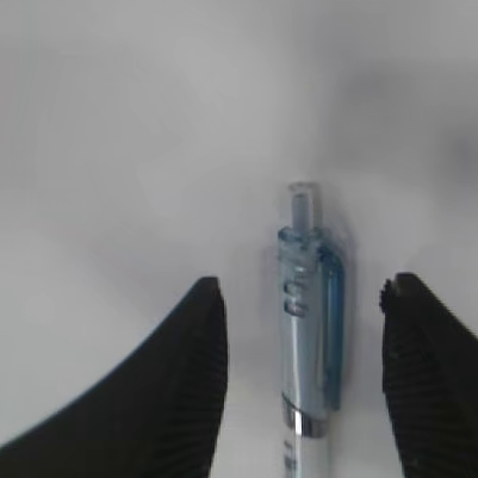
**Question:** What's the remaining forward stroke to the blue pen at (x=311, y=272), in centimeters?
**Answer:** 1.3 cm

